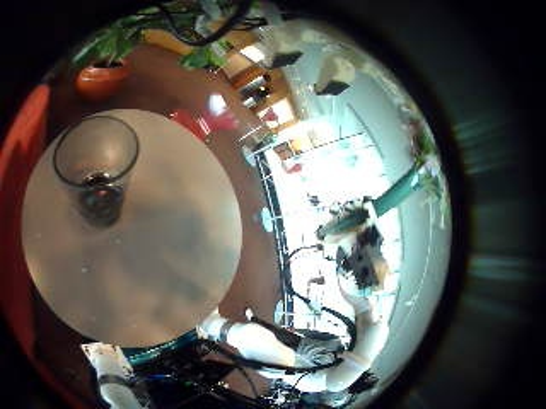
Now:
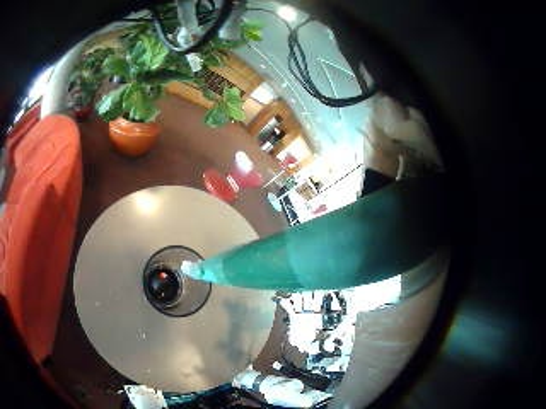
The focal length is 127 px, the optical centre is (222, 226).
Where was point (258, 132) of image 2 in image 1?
[242, 86]
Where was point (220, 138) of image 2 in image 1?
[198, 86]
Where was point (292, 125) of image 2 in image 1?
[280, 87]
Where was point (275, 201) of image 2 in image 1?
[249, 156]
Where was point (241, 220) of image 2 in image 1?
[207, 152]
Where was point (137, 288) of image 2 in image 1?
[79, 212]
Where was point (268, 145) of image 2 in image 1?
[251, 101]
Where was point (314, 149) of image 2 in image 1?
[299, 114]
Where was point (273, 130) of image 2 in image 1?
[259, 87]
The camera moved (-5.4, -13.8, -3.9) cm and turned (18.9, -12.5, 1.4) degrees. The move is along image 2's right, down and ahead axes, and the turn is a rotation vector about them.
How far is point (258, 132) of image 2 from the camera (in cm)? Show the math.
Same point in image 1: (242, 86)
Lens distortion: too large to triangulate
Depth: about 563.8 cm
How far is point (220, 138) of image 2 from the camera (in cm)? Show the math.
Same point in image 1: (198, 86)
Lens distortion: too large to triangulate
Depth: about 322.2 cm
